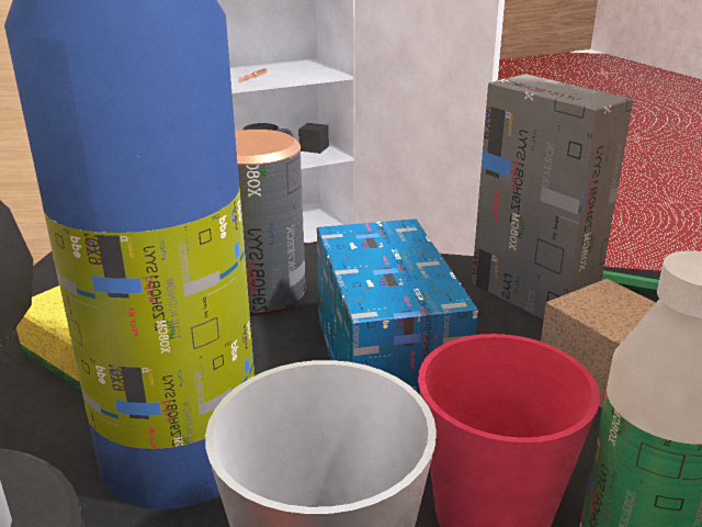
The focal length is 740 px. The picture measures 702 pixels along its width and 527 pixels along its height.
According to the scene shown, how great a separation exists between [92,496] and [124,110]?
0.212m

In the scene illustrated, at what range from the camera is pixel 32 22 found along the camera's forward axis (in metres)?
0.272

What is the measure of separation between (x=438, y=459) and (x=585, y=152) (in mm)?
232

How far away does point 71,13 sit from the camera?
267mm

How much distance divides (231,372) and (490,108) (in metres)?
0.271

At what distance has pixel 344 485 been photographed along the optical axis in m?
0.341

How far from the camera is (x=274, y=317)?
537 millimetres

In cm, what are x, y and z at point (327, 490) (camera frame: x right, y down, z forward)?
(-1.1, 10.6, 34.3)

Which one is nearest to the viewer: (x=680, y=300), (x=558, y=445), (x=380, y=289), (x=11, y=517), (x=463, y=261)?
(x=680, y=300)

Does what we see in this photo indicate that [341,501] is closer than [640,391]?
No

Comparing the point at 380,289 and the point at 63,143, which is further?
the point at 380,289

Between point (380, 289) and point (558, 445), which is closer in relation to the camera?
point (558, 445)

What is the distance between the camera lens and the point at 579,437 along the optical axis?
31.0 centimetres

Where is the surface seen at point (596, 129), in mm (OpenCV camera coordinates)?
(151, -83, 455)

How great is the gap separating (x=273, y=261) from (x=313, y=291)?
61 mm

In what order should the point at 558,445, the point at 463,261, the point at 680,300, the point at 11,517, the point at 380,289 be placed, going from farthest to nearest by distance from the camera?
the point at 463,261
the point at 380,289
the point at 11,517
the point at 558,445
the point at 680,300

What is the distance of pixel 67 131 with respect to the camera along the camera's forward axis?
285 mm

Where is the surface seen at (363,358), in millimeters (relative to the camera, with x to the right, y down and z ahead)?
(7, 52, 402)

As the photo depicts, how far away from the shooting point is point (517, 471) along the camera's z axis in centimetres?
30.8

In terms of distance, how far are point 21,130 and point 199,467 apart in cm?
79.9

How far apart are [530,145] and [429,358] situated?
209 millimetres

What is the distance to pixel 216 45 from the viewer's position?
11.73 inches

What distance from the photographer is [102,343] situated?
33.1cm
